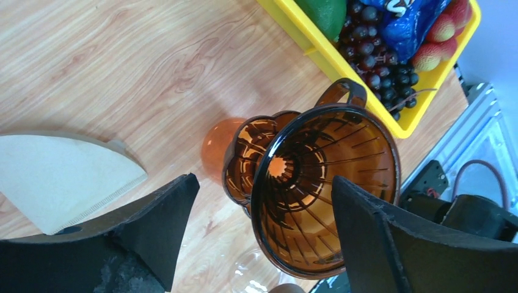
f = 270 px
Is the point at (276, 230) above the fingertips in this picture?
No
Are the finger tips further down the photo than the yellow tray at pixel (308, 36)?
Yes
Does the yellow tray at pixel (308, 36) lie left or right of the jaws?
Right
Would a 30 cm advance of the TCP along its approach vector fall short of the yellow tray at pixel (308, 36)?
No
